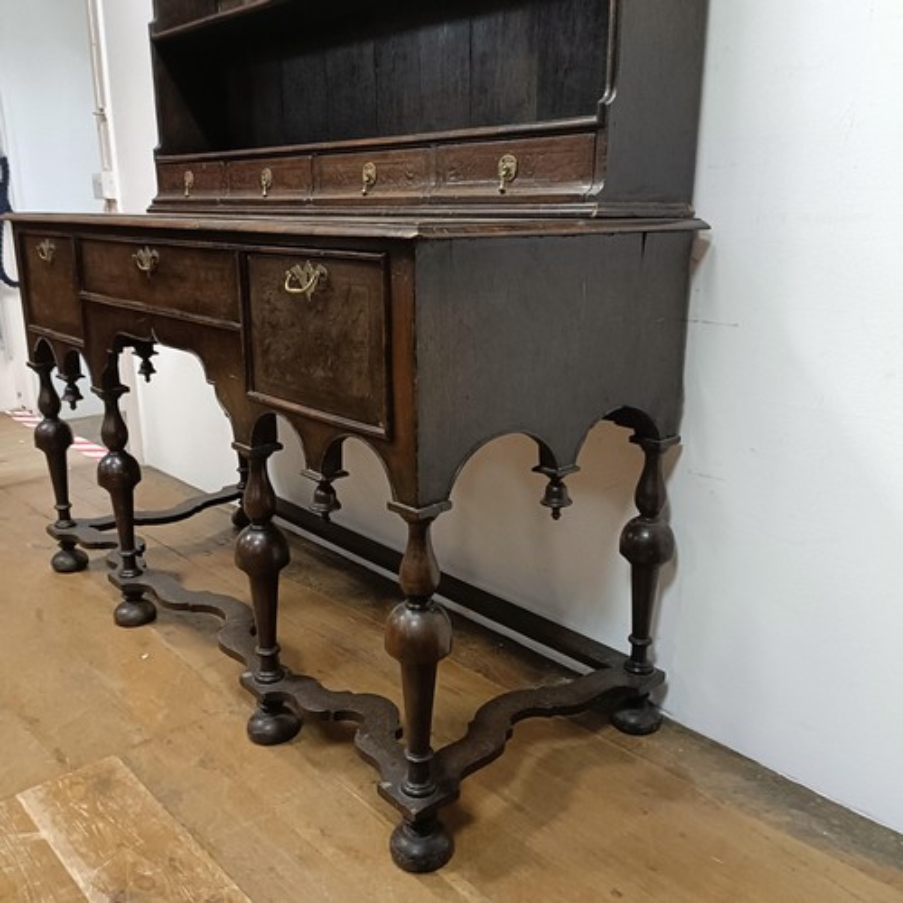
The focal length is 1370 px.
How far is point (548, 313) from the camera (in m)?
1.817
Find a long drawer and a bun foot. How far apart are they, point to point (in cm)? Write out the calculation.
Long drawer: at (163, 277), depth ≈ 217.8 cm
Bun foot: at (421, 846), depth ≈ 190.4 cm
Difference across the image ≈ 92.6 cm
Depth difference = 217.8 - 190.4 = 27.4 cm
Total distance = √(difference across the image² + depth difference²) = √(92.6² + 27.4²) = 96.6 cm
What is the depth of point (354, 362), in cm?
177.7
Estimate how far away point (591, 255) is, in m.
1.856
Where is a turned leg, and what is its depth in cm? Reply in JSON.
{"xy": [419, 688], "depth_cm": 187.1}
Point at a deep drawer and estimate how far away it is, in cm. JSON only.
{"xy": [320, 335], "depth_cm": 182.5}
